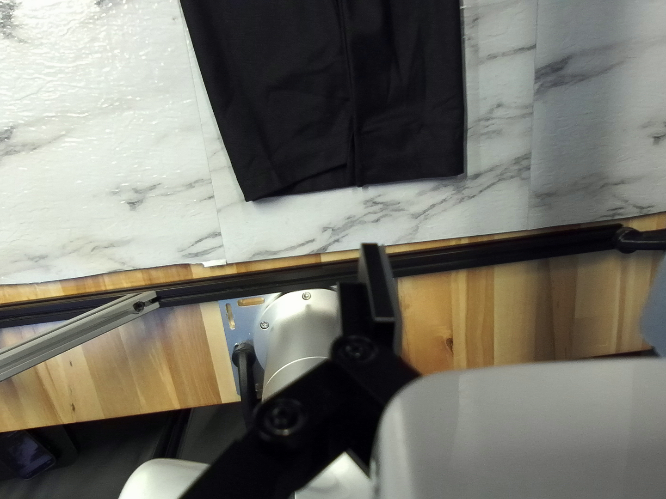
<question>Find the real distance, not the image one, between pixel (564, 124) and pixel (653, 234). No need to be exact.</question>
<answer>Somewhere around 139 millimetres.</answer>
<question>What is the distance between the camera and pixel (535, 183)? No need to be exact.</question>
<answer>The depth is 486 millimetres.</answer>
<question>I'd like the distance from the camera to pixel (653, 234). No need to be exact.</question>
<answer>It's 482 millimetres away.</answer>
<question>Pixel (128, 185) is how far from the camera? No need to be exact.</question>
<answer>458 millimetres, roughly.</answer>
<question>Which is nearer to the camera, would you say: pixel (90, 313) or pixel (568, 340)?</question>
<answer>Going with pixel (90, 313).</answer>
<question>What's the spatial distance between pixel (128, 185) and pixel (286, 159)? No need to be exact.</question>
<answer>Best guess: 153 millimetres.</answer>
